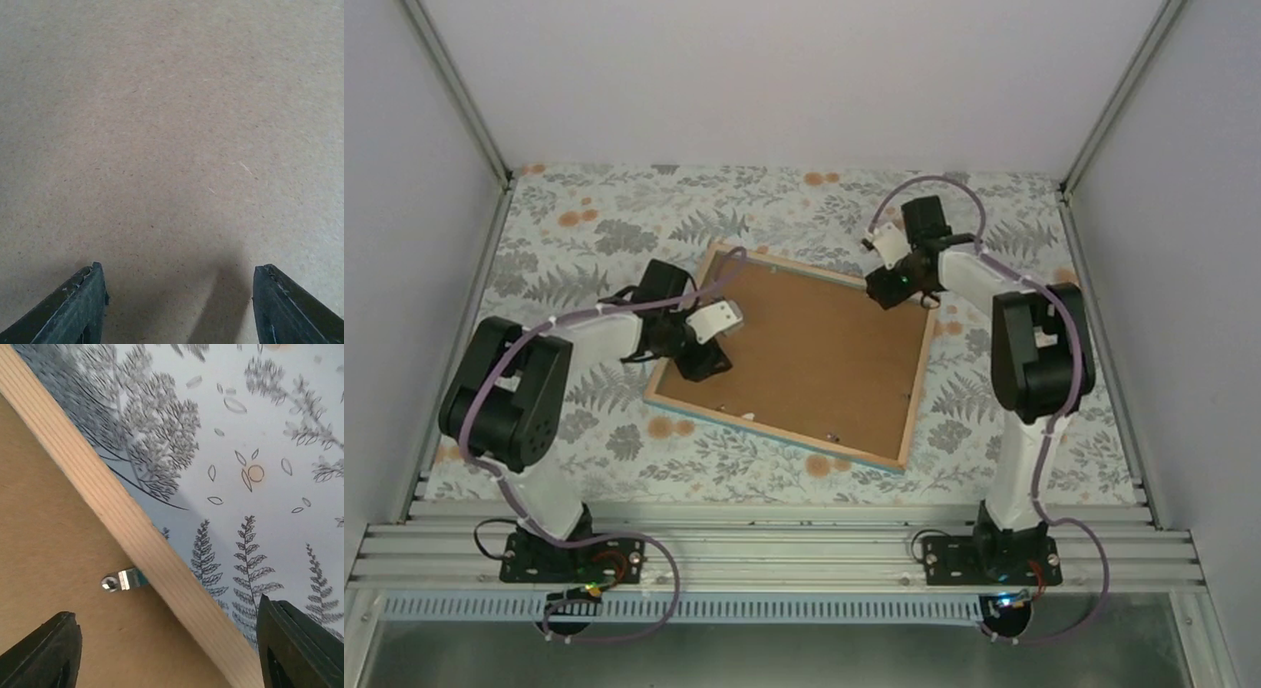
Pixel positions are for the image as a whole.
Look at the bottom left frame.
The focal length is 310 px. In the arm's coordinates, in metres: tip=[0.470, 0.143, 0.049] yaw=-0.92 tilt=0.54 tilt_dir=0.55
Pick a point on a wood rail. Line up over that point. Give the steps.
Wood rail: at (92, 487)
Going straight down, the gripper lands at: (163, 607)
Error right in the picture ≈ -0.027 m
Error up in the picture ≈ 0.048 m
Picture right, in the arm's axes = (cos(yaw), sin(yaw)) = (cos(-0.92), sin(-0.92)) = (0.606, -0.796)
Picture up, in the arm's axes = (-sin(yaw), cos(yaw)) = (0.796, 0.606)
Move = error right * picture right + error up * picture up = -0.027 * (0.606, -0.796) + 0.048 * (0.796, 0.606) = (0.022, 0.051) m
Goal = tip + move = (0.470, 0.143) + (0.022, 0.051) = (0.492, 0.194) m
Distance to move = sqrt(0.022^2 + 0.051^2) = 0.056 m
Lined up to begin with (within 0.02 m)? 0.056 >= 0.02, so no
